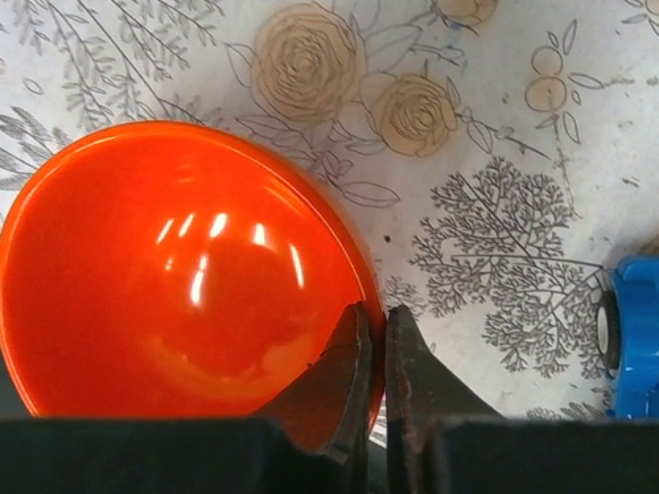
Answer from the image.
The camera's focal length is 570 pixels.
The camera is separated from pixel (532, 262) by 0.188 m.
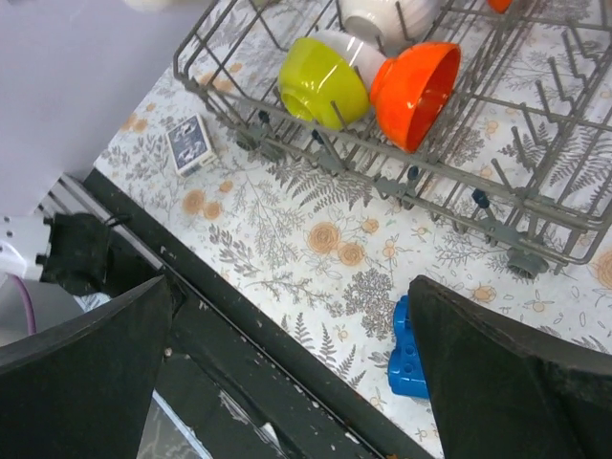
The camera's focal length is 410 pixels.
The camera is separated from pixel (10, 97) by 0.630 m.
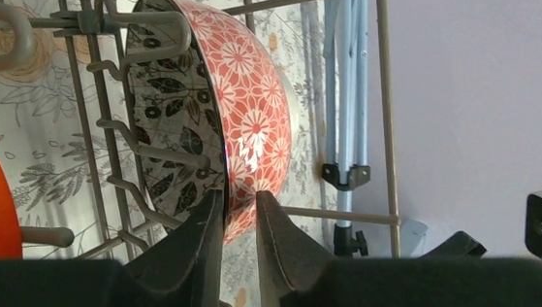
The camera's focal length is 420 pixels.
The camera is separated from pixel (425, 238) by 0.680 m.
